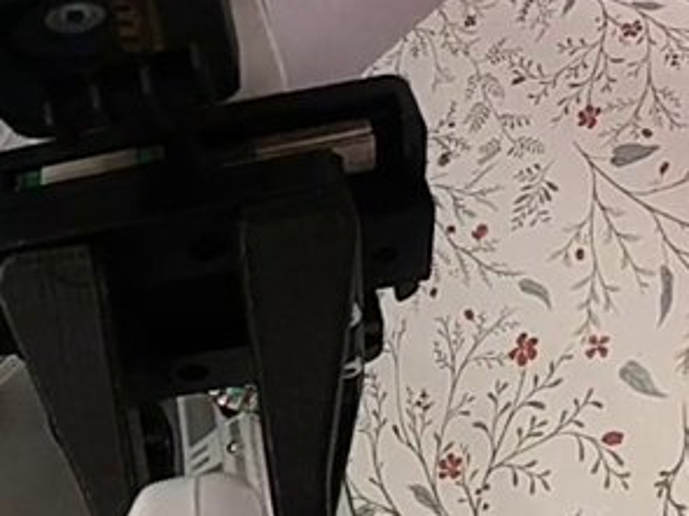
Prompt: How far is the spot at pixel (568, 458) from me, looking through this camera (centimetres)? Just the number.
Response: 39.3

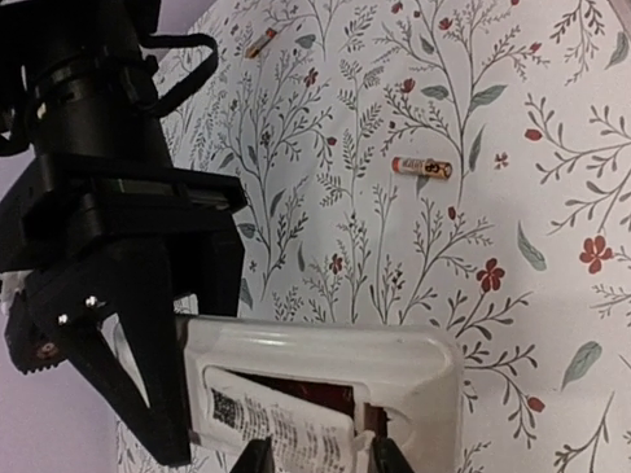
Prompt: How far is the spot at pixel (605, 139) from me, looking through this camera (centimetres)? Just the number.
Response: 20.2

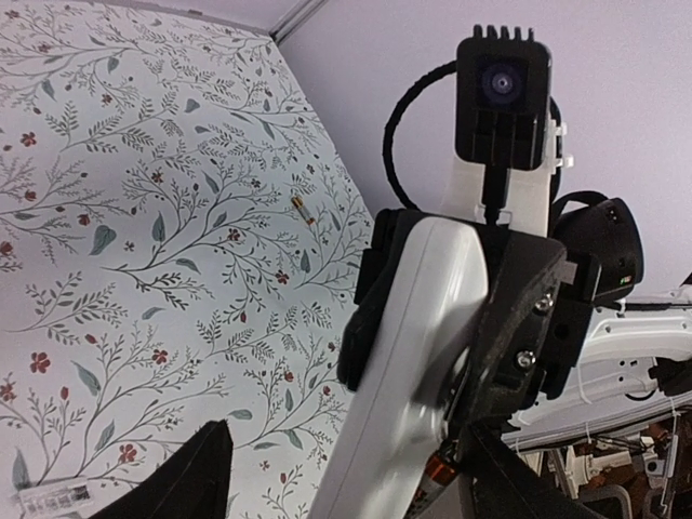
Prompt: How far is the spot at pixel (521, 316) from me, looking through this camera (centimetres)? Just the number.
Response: 8.6

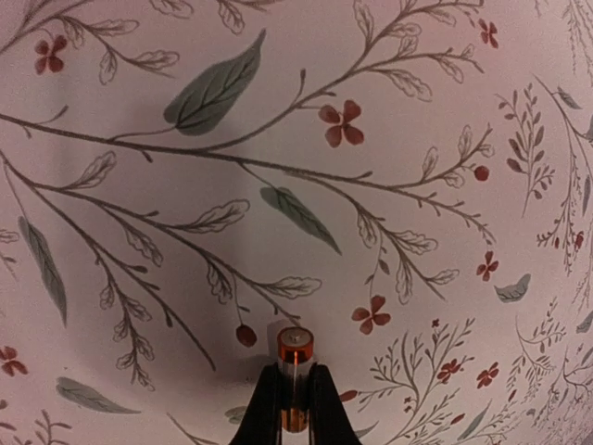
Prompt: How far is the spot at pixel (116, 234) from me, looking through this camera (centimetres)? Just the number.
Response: 7.7

